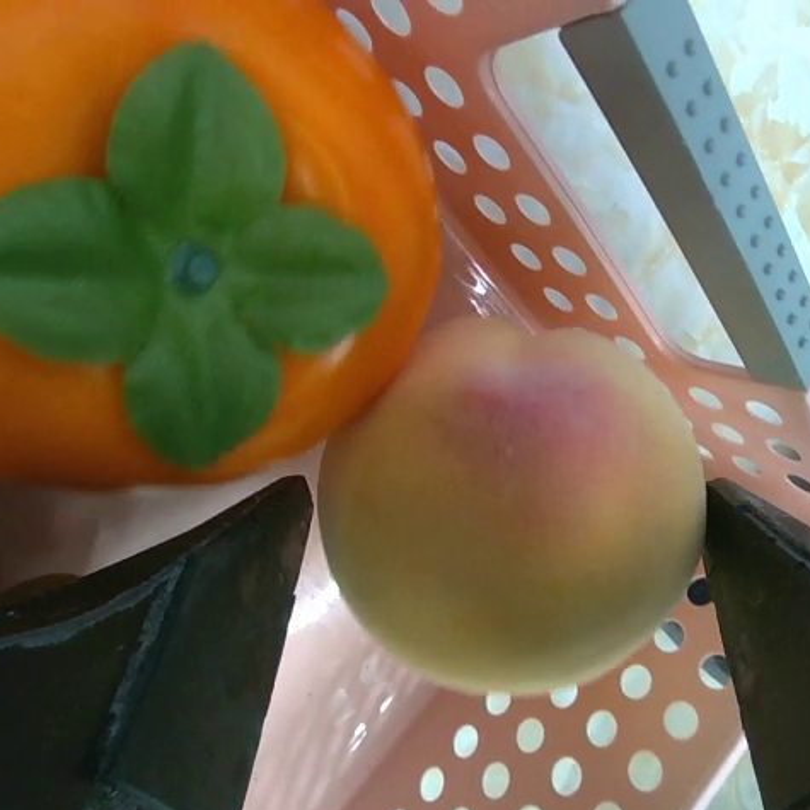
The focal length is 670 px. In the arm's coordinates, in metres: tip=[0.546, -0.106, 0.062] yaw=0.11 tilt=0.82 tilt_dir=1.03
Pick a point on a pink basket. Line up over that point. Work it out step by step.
Pink basket: at (364, 740)
Spot straight below the gripper: (504, 496)
Offset right in the picture ≈ -0.021 m
Offset up in the picture ≈ -0.092 m
Picture right, in the arm's axes = (cos(yaw), sin(yaw)) = (cos(0.11), sin(0.11)) = (0.994, 0.110)
Picture up, in the arm's axes = (-sin(yaw), cos(yaw)) = (-0.110, 0.994)
Move = offset right × picture right + offset up × picture up = -0.021 × (0.994, 0.110) + (-0.092) × (-0.110, 0.994) = (-0.011, -0.094) m
Goal = tip + move = (0.546, -0.106) + (-0.011, -0.094) = (0.535, -0.200) m
Distance to move = √((-0.011)² + (-0.094)²) = 0.095 m
Lined up already (within 0.02 m)? 0.095 ≥ 0.02, so no
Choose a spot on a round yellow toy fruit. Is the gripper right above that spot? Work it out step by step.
Round yellow toy fruit: at (512, 502)
Spot straight below the gripper: (504, 496)
Offset right in the picture ≈ -0.022 m
Offset up in the picture ≈ 0.016 m
Picture right, in the arm's axes = (cos(yaw), sin(yaw)) = (cos(0.11), sin(0.11)) = (0.994, 0.110)
Picture up, in the arm's axes = (-sin(yaw), cos(yaw)) = (-0.110, 0.994)
Move = offset right × picture right + offset up × picture up = -0.022 × (0.994, 0.110) + 0.016 × (-0.110, 0.994) = (-0.024, 0.013) m
Goal = tip + move = (0.546, -0.106) + (-0.024, 0.013) = (0.522, -0.093) m
Distance to move = √((-0.024)² + 0.013²) = 0.027 m
Lined up (within 0.02 m)? 0.027 ≥ 0.02, so no
